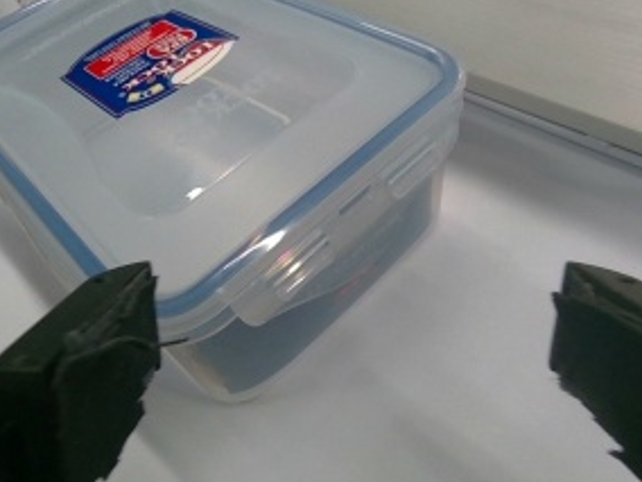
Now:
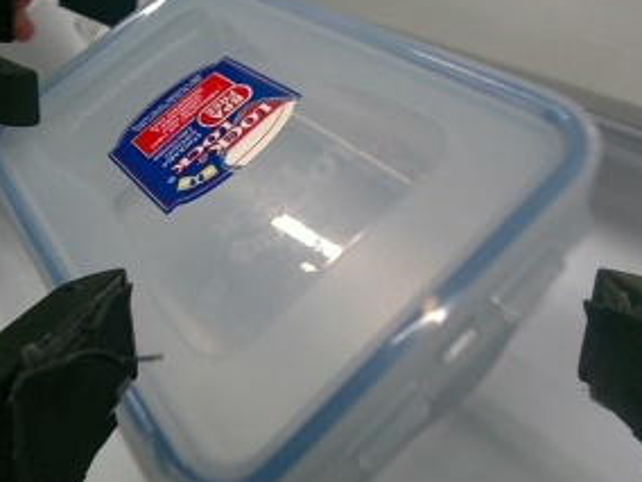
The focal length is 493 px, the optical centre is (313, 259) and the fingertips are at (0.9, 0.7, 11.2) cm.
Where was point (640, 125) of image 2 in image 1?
[509, 103]
